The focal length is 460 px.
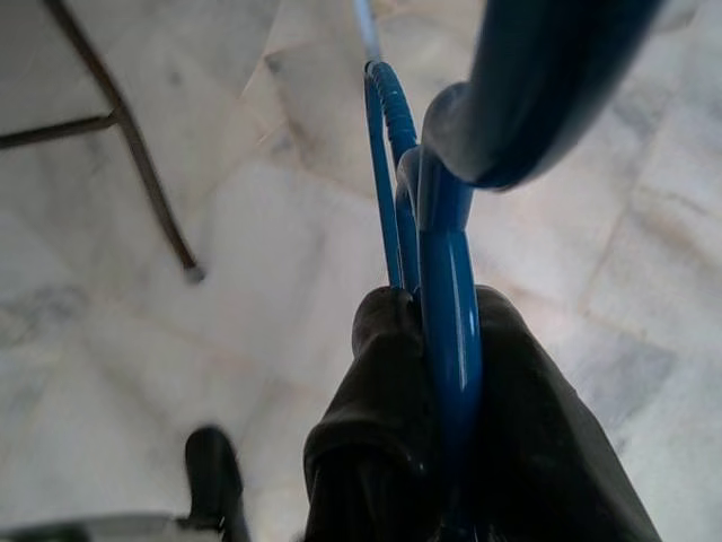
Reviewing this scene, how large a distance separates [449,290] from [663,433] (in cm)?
69.6

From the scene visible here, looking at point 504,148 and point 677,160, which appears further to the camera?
point 677,160

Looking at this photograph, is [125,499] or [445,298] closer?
[445,298]

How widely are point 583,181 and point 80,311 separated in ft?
2.543

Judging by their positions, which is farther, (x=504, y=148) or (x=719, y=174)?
(x=719, y=174)

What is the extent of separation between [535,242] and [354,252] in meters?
0.260

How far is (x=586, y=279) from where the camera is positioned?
0.641 metres

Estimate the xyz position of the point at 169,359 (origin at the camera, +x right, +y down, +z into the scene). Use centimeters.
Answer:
(-27.8, 13.5, 66.0)

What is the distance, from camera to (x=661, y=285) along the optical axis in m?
0.634

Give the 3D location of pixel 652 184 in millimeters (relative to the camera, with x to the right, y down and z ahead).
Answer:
(423, -119, 657)

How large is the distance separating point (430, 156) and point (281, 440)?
63.4 centimetres

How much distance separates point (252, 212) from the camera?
26.99 inches

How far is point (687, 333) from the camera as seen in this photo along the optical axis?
620mm

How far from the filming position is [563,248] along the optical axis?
2.130 feet

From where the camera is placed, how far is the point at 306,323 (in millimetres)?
652

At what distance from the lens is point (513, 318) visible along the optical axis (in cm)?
7.4

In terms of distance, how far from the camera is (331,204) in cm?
67.8
